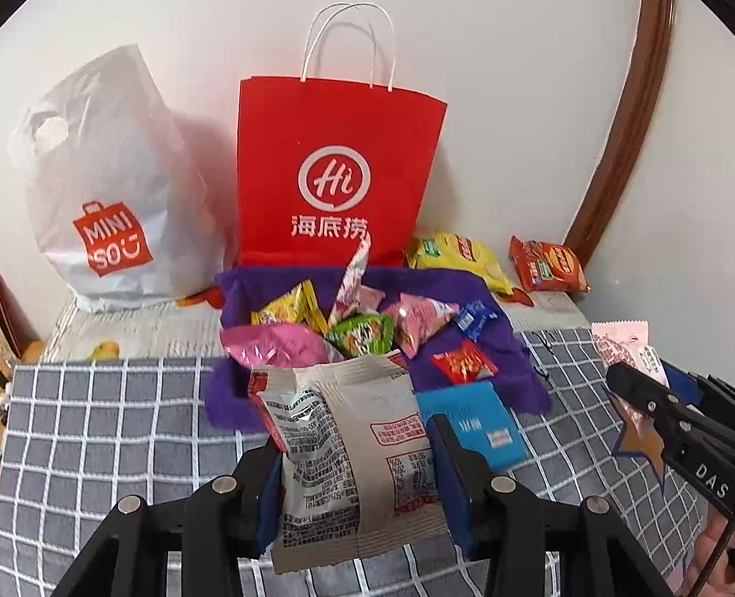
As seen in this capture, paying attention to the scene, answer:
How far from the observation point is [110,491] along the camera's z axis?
0.613 feet

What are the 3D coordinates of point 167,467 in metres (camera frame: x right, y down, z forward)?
(-0.175, 0.142, 0.222)

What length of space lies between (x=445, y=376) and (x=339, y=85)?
0.336 metres

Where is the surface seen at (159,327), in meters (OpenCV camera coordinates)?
(-0.254, 0.028, 0.348)

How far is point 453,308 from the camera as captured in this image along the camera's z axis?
38.6cm

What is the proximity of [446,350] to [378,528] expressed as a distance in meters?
0.325

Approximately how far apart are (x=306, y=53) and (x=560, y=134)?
0.470 metres

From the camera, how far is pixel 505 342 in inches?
15.17

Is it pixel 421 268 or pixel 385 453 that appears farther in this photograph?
pixel 421 268

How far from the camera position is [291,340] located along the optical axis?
28.9 cm

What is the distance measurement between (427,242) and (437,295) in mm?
90

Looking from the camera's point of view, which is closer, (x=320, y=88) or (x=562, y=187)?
(x=320, y=88)

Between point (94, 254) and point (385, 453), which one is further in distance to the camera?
point (94, 254)

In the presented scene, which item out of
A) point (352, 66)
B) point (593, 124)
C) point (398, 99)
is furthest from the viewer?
point (593, 124)

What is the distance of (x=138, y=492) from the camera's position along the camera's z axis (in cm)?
19.5

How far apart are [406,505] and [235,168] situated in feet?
1.533

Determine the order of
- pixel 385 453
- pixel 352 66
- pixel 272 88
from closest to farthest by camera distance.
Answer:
pixel 385 453 < pixel 272 88 < pixel 352 66

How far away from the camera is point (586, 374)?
414 mm

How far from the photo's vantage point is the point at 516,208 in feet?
1.957

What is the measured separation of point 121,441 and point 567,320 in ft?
2.209

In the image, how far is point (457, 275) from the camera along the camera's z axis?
48.1 cm

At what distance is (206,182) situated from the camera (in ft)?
1.382

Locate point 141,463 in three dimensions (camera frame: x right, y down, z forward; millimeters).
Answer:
(-202, 140, 216)
